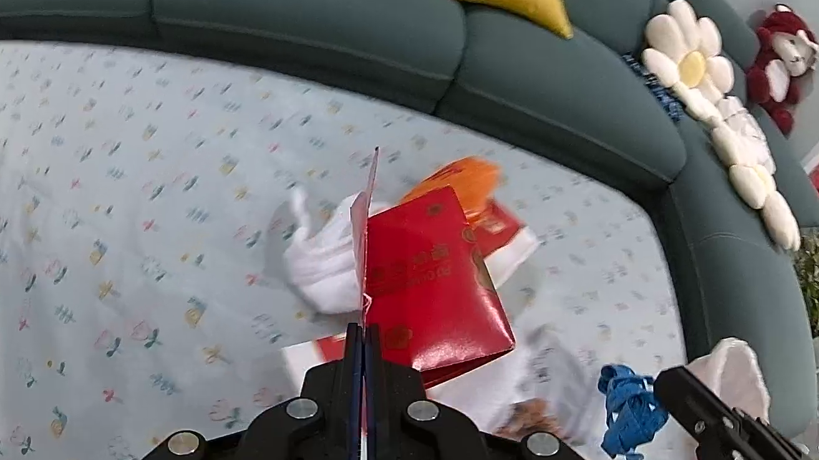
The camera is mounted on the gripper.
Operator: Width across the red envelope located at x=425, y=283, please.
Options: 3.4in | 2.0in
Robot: 2.0in
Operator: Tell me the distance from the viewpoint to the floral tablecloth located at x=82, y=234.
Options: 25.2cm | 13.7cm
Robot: 25.2cm
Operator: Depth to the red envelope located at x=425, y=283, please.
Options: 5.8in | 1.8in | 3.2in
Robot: 5.8in
